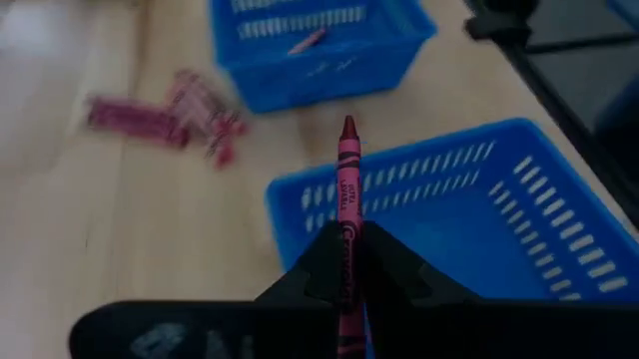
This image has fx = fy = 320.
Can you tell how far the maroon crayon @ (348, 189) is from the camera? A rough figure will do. 0.10 meters
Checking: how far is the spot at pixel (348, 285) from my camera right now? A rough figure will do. 0.09 meters
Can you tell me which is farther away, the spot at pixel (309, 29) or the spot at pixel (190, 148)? the spot at pixel (309, 29)
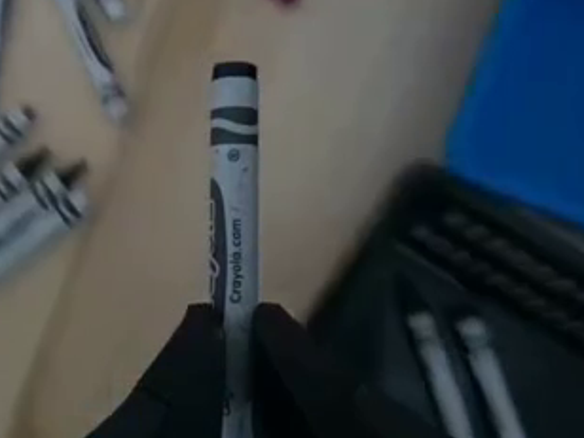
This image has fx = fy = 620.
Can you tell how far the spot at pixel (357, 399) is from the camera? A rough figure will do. 0.07 meters
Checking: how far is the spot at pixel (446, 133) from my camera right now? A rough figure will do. 0.23 meters
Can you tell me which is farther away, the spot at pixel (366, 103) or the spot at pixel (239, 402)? the spot at pixel (366, 103)
